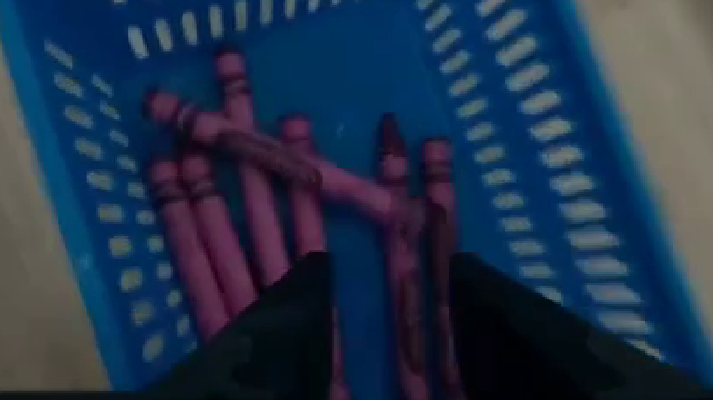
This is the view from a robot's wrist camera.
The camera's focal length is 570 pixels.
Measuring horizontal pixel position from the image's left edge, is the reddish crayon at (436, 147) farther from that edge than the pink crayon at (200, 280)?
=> yes
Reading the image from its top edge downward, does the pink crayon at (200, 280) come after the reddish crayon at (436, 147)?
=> yes
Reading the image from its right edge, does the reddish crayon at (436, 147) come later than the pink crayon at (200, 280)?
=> no
